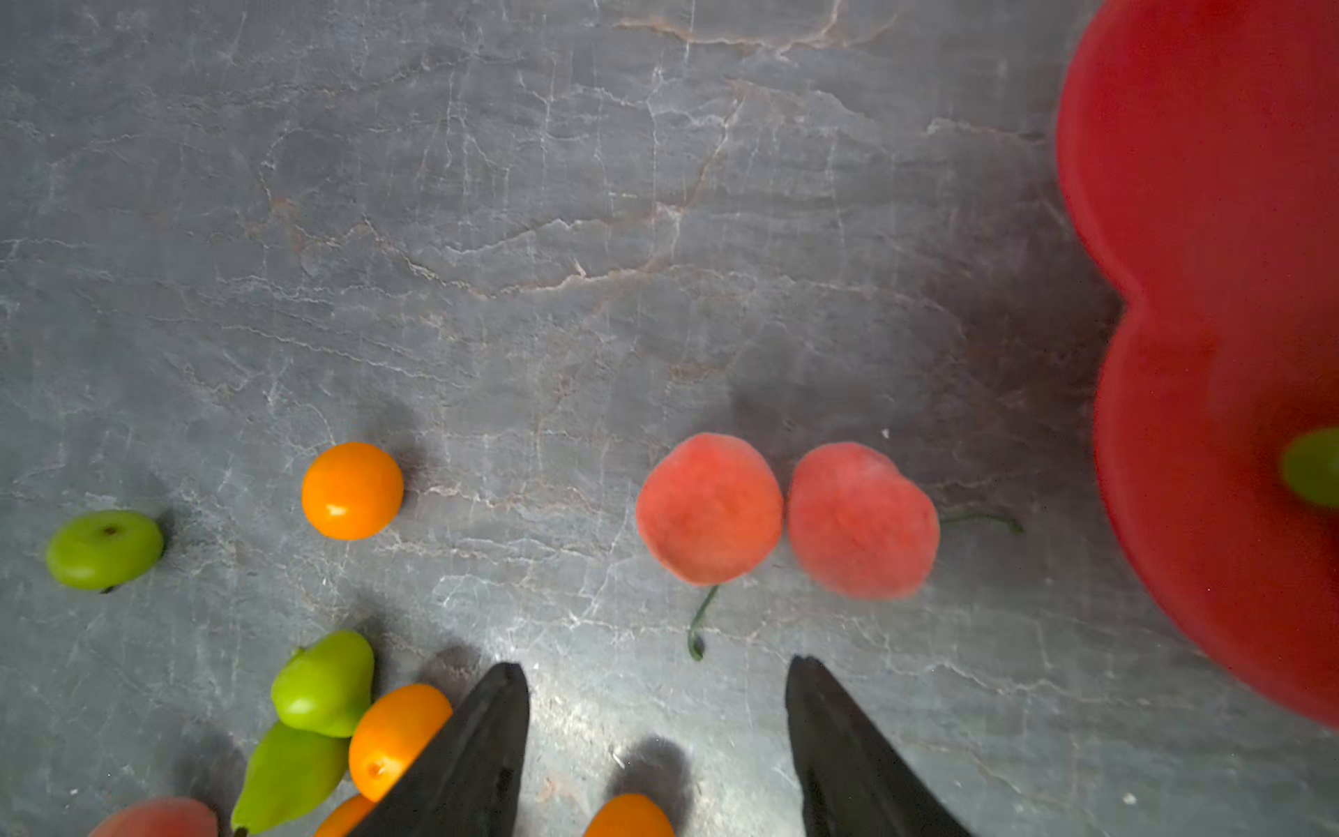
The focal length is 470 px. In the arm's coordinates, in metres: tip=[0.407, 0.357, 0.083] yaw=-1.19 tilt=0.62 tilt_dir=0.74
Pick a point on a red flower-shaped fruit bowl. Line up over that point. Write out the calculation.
Red flower-shaped fruit bowl: at (1194, 181)
Where the gripper would land: (698, 594)
Error right in the image: about 0.137 m
Error up in the image: about 0.110 m
Image right, in the arm's axes = (cos(yaw), sin(yaw)) = (cos(-1.19), sin(-1.19)) = (0.372, -0.928)
Image up, in the arm's axes = (-sin(yaw), cos(yaw)) = (0.928, 0.372)
Move = error right * image right + error up * image up = 0.137 * (0.372, -0.928) + 0.110 * (0.928, 0.372) = (0.153, -0.086) m
Goal = tip + move = (0.407, 0.357) + (0.153, -0.086) = (0.560, 0.271) m
Length of the move = sqrt(0.153^2 + (-0.086)^2) = 0.176 m
Lined up before the move (within 0.02 m)? 0.176 >= 0.02, so no
